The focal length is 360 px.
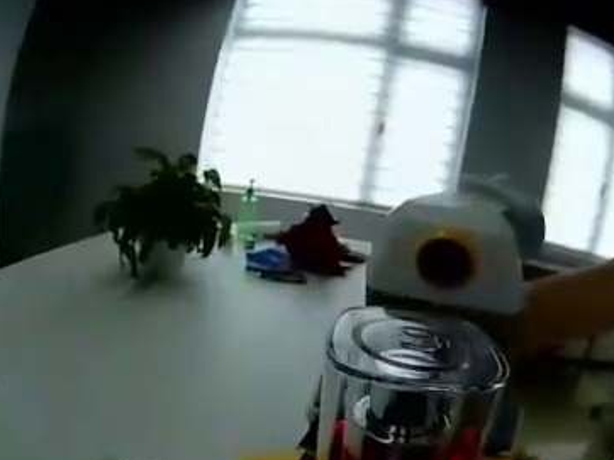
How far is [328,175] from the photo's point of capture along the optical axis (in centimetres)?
244.0

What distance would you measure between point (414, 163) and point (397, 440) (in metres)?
2.434

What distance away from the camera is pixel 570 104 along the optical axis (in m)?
2.045

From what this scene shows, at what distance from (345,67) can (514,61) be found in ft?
3.940

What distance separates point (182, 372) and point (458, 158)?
223.3cm

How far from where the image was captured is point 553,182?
2154mm

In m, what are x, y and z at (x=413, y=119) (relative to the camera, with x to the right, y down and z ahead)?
(0.684, -0.771, 2.304)

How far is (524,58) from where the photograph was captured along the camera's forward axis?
6.714 ft

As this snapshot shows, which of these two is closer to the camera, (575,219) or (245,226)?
(245,226)

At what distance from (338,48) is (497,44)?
112.2cm

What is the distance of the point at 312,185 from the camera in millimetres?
2463

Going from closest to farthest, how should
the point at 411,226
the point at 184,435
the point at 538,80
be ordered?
the point at 411,226
the point at 184,435
the point at 538,80

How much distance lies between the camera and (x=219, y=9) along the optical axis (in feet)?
7.579

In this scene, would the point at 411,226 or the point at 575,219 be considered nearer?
the point at 411,226

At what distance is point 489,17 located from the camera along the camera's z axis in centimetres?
204.9

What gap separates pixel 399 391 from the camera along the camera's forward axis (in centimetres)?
6.8

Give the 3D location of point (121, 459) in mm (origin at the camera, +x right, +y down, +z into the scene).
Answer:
(-236, 245, 318)

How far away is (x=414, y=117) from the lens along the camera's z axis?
2.299m

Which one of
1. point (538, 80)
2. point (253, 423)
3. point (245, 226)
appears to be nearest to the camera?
point (253, 423)

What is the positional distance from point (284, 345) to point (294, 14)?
8.042 feet

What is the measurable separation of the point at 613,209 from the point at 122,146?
12.654 feet

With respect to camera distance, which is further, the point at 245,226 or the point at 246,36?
the point at 246,36

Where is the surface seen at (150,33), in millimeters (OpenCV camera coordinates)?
(-1322, -1601, 2378)
